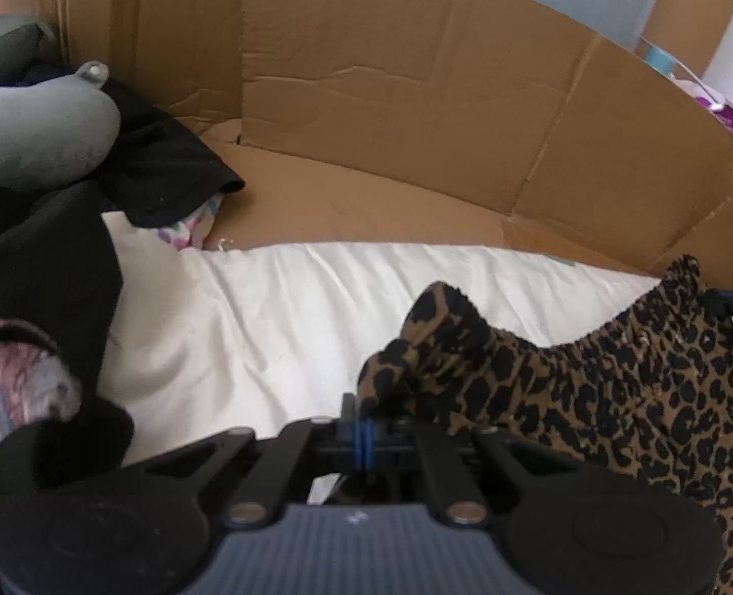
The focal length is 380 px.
**The surface at (280, 219) — depth (cm)? A rough figure will do.**
32

**In this image, is the white sheet at pixel (285, 321) over 50 cm away from the camera?**
No.

**Distance between the surface at (570, 125) and the white sheet at pixel (285, 321) please
(Unit: cm) A rough figure will do.**
30

**Of the surface at (66, 314) and the surface at (223, 178), is the latter farther from the camera?**
Yes.

